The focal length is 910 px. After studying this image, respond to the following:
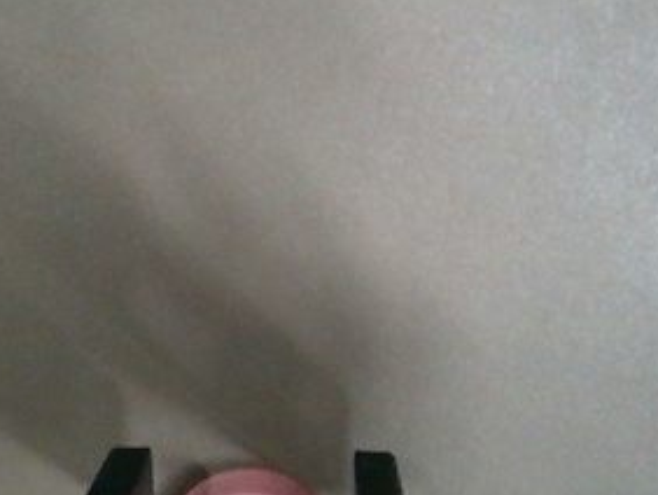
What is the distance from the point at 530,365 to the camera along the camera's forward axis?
0.16 meters

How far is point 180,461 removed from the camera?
0.557 feet

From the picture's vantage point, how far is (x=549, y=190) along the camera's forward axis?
155mm

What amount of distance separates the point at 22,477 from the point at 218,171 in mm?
70

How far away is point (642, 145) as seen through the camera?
15.2cm

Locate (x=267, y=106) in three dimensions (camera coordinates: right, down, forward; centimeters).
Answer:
(-1.0, -2.4, 15.0)

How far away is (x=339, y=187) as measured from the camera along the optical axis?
0.15 metres

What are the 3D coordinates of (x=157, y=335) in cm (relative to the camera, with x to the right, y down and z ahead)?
(-3.1, 1.5, 16.2)

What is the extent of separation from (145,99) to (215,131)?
1.3 centimetres

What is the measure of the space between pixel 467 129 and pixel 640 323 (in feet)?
0.15

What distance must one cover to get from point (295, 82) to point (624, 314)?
0.07 metres

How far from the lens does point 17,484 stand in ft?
0.56

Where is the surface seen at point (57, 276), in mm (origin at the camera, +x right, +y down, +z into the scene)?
(-48, 5, 159)

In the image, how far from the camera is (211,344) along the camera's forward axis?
163 millimetres

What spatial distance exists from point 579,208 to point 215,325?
0.218 ft

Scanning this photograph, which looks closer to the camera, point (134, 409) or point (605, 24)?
point (605, 24)

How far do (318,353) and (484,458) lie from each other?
0.121 feet

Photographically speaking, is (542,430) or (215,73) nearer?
(215,73)

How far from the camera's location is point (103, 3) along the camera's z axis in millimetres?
145

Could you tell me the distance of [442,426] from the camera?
168 mm
